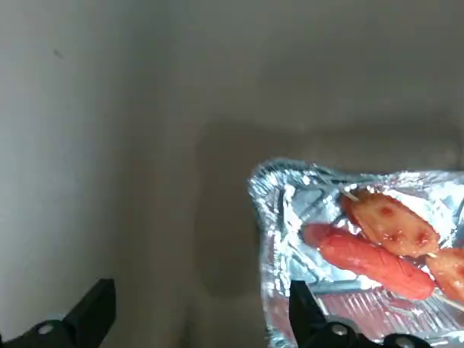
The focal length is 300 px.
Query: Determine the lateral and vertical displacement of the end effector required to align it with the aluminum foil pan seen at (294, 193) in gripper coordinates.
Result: Right 6.7 cm and up 3.5 cm
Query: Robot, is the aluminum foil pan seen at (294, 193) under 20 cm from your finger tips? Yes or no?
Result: Yes
